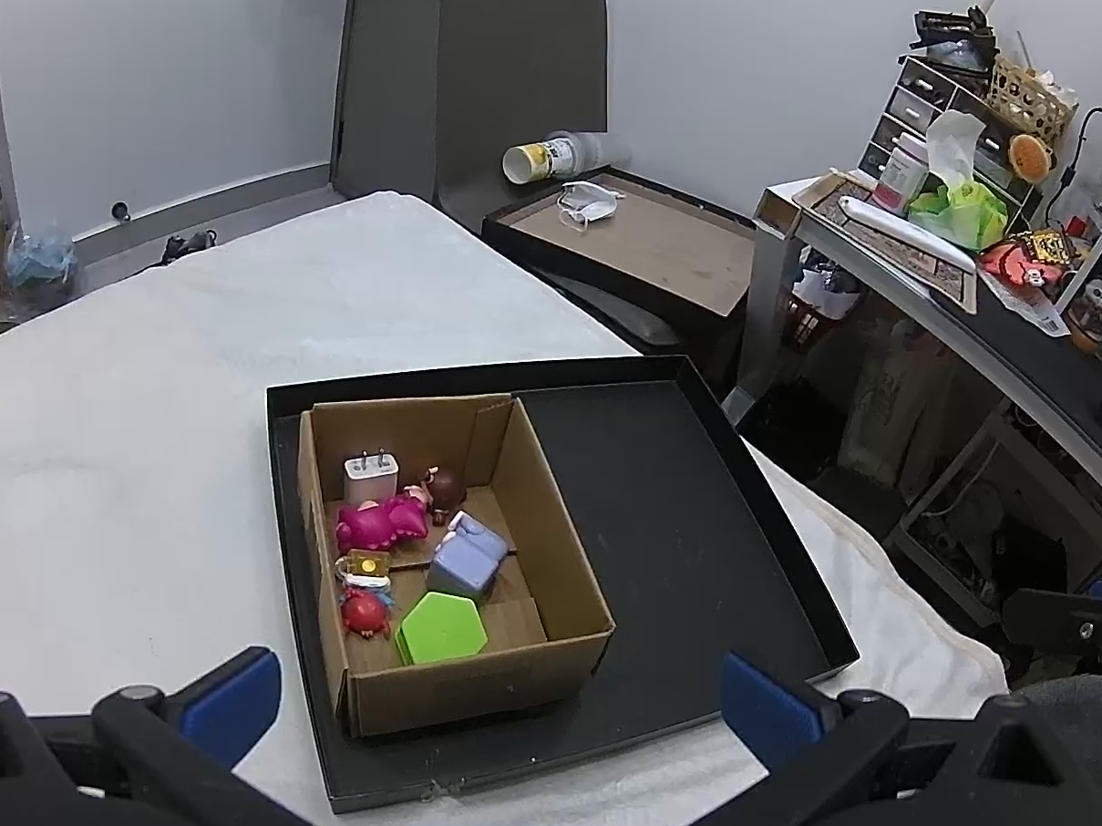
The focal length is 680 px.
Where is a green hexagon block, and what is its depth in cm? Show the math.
Pixel: (442, 629)
Opposite edges: (395, 636), (480, 617)
Size in pixels = √((480 − 395)² + (636 − 617)²) = 87 px
Actual size ≈ 5.3 cm
Distance = focal length × actual size / size in pixels = 680 × 5.3 / 87 = 41.4 cm
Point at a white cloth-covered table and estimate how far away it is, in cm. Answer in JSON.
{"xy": [55, 477], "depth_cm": 49.3}
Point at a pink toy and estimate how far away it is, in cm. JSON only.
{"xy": [378, 522], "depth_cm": 47.0}
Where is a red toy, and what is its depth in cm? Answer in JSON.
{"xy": [365, 611], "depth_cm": 43.6}
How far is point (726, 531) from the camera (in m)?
0.587
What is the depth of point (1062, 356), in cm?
52.1
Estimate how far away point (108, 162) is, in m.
1.314
